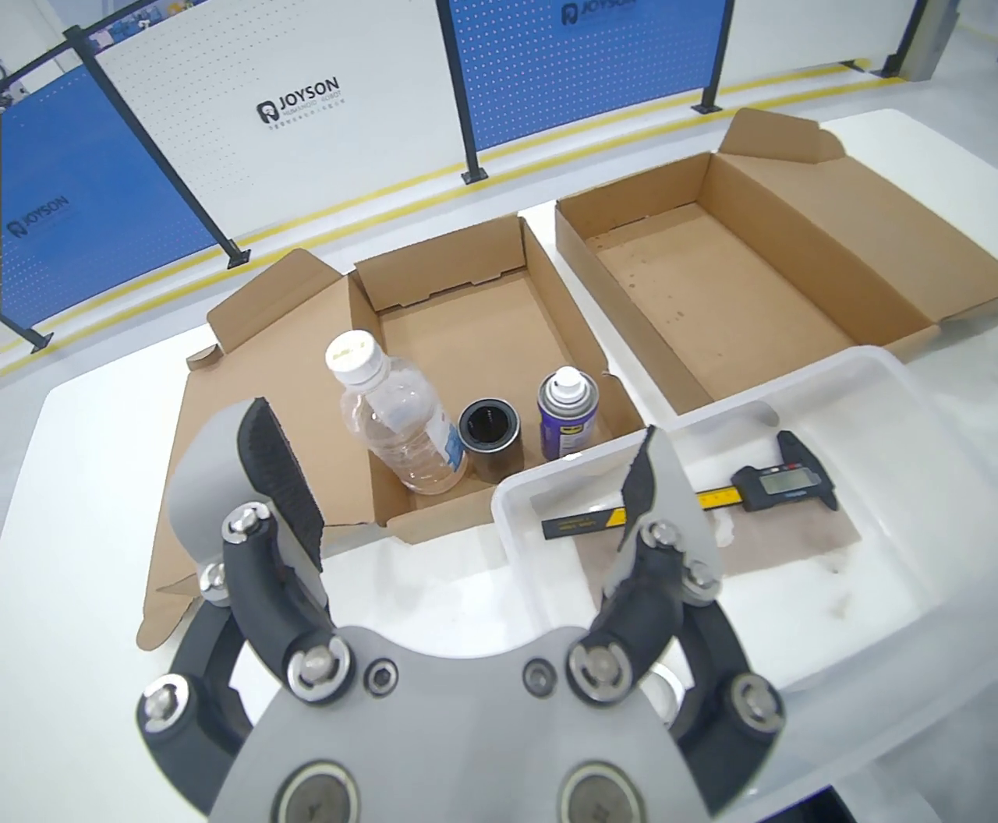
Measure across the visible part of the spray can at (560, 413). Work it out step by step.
Actual span ≈ 4.0 cm
Opposite edges: (540, 415), (597, 411)
Span in pixels = sqrt((597 - 540)^2 + (415 - 411)^2) = 57 px
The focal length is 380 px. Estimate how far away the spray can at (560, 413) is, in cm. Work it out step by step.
Distance = focal length * actual span / span in pixels = 380 * 4.0 / 57 = 26.7 cm
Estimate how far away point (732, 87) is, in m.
2.09
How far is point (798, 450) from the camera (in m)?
0.30
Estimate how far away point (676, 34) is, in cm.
179.6
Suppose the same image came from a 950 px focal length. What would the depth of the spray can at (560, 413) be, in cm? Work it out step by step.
Distance = focal length * actual span / span in pixels = 950 * 4.0 / 57 = 66.7 cm
